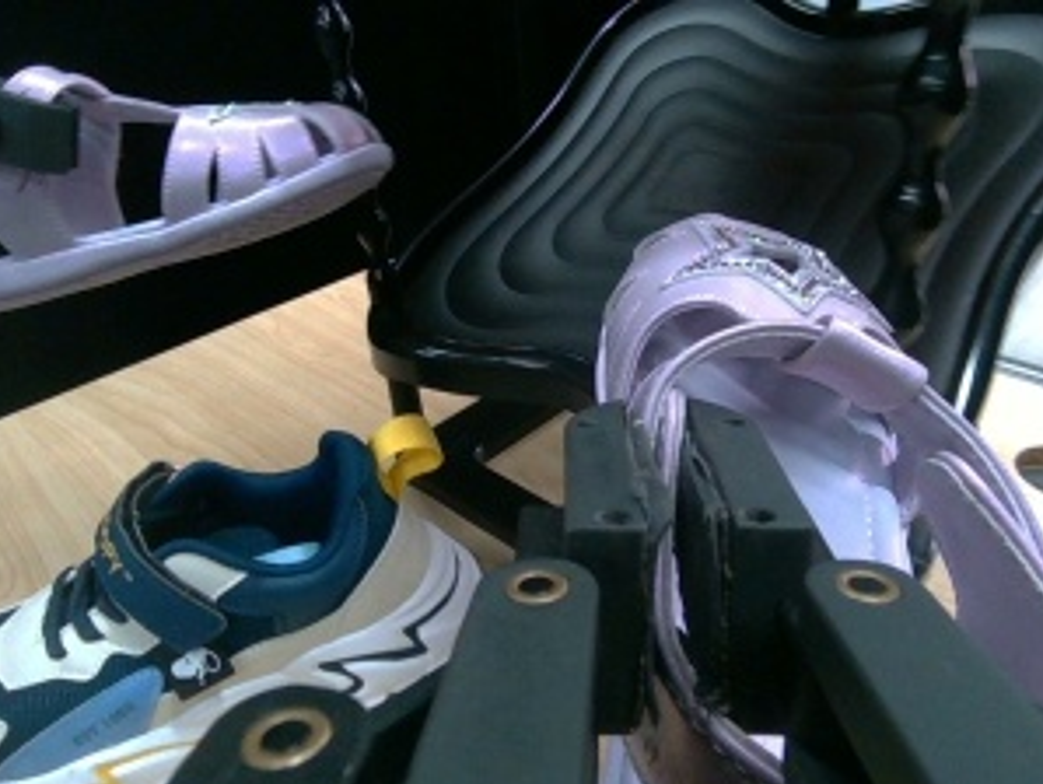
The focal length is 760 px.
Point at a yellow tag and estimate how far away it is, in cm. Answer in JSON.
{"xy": [404, 442], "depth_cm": 29.1}
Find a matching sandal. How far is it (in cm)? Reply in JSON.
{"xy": [267, 166], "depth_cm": 28.4}
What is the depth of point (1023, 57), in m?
0.330
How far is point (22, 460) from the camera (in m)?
0.464
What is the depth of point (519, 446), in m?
0.453
